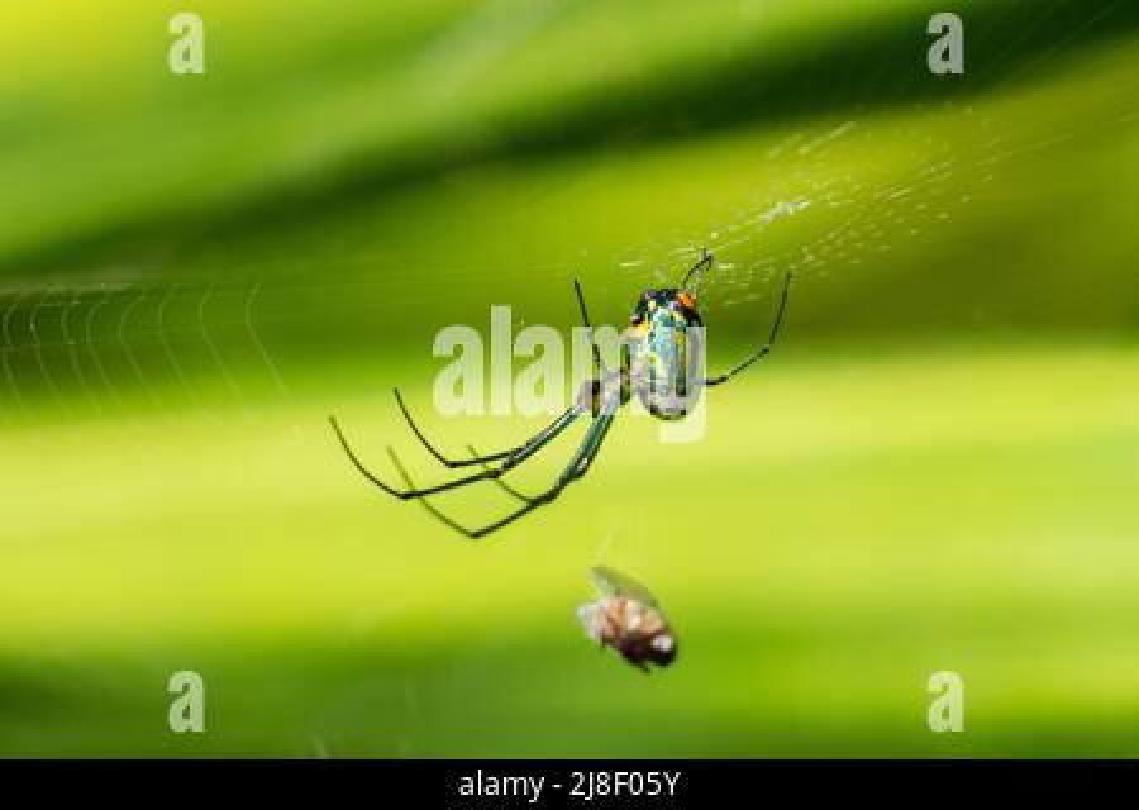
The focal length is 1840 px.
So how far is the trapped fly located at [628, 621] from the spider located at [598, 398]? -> 0.5 in
